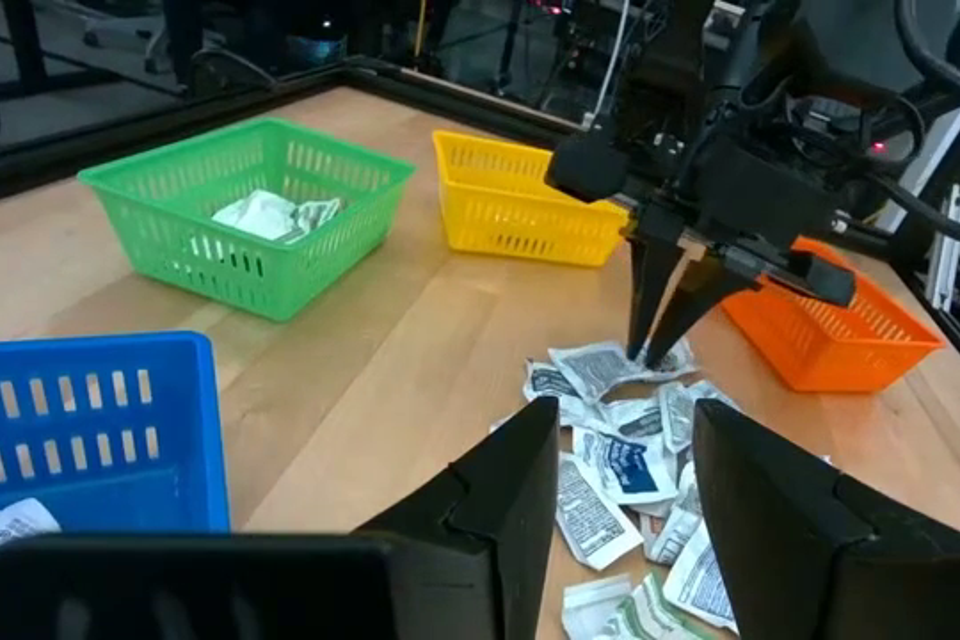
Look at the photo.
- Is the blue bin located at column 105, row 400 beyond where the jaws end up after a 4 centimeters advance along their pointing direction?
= Yes
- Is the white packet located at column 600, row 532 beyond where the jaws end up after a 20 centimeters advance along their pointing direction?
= No
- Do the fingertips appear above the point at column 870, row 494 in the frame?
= Yes
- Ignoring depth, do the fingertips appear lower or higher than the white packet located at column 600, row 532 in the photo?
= Higher
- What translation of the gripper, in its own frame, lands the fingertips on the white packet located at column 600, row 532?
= 0.4 centimeters to the right, 11.0 centimeters down and 10.3 centimeters forward
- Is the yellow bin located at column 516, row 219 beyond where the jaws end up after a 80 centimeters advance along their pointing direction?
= No
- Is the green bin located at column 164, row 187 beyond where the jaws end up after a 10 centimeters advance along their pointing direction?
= Yes
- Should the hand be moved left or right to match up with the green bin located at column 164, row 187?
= left
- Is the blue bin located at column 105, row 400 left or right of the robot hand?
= left
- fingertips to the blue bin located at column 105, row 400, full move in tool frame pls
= 17.0 centimeters to the left, 3.6 centimeters down and 8.0 centimeters forward
